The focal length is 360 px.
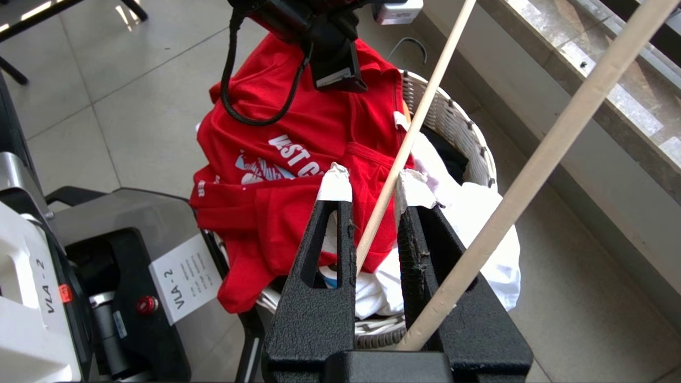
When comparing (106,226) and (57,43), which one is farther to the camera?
(57,43)

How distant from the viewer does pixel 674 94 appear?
485mm

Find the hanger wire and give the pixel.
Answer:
(411, 39)

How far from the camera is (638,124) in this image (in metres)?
0.485

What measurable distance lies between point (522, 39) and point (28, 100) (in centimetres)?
133.7

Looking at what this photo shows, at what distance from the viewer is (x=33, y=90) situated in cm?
109.1

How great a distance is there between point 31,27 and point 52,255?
1.107 m

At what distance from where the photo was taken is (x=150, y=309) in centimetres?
53.2

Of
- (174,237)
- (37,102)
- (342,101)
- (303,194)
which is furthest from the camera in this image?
(37,102)

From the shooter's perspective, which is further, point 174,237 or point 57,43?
point 57,43

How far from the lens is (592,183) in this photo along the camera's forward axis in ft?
2.062

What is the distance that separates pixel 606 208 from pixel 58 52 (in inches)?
59.93

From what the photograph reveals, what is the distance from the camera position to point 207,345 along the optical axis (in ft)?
1.655

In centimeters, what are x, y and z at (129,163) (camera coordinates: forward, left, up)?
(94.1, 55.3, 7.2)

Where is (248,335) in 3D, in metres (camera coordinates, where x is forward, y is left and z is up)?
(0.500, 0.128, -0.202)

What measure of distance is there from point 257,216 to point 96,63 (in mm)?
1025

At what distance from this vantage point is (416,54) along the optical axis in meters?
0.911

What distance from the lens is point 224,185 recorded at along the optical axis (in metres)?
0.418
